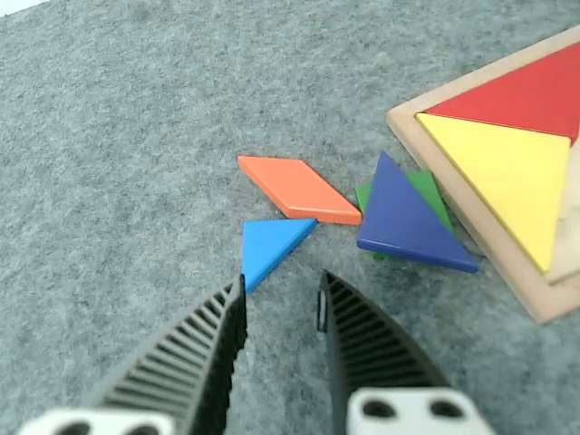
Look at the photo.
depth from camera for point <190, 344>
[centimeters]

Point <190, 344> sits about 9.2 centimeters away.

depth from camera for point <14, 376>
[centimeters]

Point <14, 376> sits about 16.5 centimeters away.

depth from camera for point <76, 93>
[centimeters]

Point <76, 93> sits about 23.8 centimeters away.

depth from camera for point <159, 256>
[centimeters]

Point <159, 256> sits about 18.5 centimeters away.

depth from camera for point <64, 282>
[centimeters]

Point <64, 282> sits about 18.3 centimeters away.

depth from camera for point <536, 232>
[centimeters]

Point <536, 232> sits about 16.4 centimeters away.

